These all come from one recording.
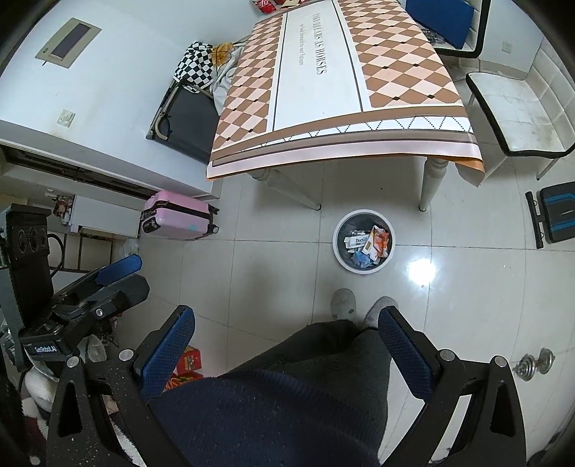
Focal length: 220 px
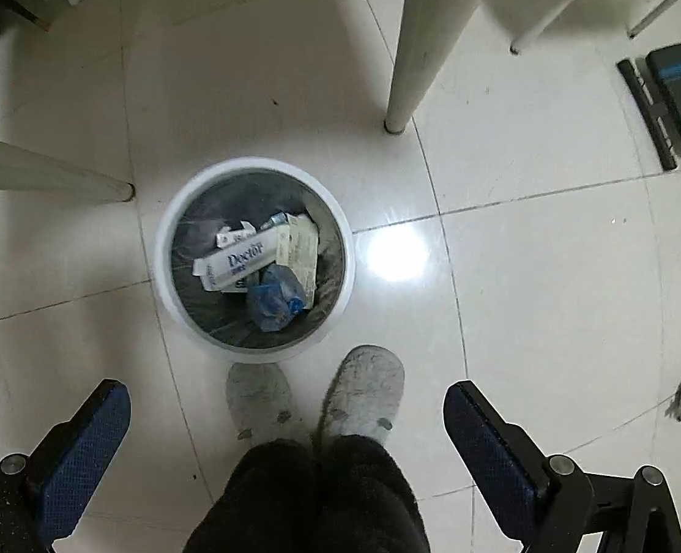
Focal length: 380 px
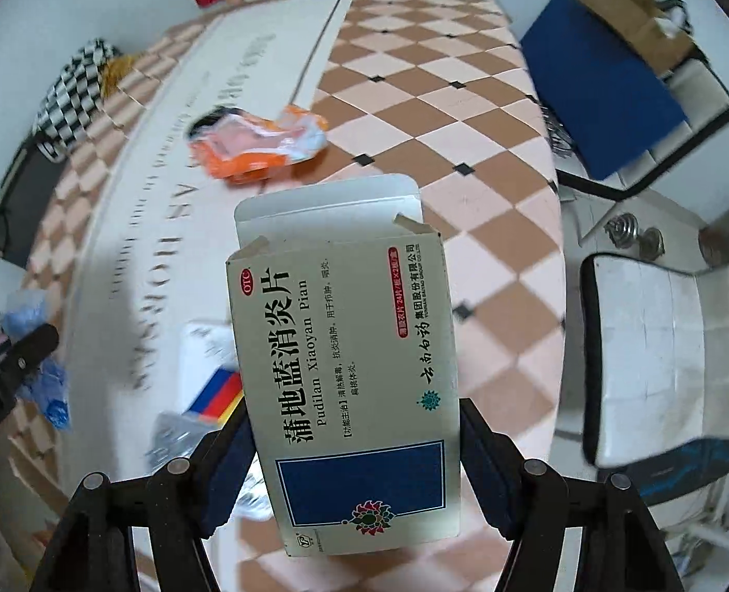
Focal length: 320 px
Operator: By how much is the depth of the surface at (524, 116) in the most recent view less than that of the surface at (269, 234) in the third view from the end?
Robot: 1.07 metres
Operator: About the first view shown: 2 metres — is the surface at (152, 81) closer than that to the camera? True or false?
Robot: True
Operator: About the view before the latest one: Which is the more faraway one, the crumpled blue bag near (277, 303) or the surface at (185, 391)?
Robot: The surface at (185, 391)
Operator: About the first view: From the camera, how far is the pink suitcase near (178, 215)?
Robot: Approximately 1.25 metres
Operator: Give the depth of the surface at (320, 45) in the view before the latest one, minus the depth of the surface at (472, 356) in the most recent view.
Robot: 0.45 metres
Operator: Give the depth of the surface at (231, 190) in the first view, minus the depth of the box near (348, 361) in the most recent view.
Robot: 1.44 metres
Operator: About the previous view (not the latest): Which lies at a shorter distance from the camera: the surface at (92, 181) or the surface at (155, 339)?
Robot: The surface at (92, 181)
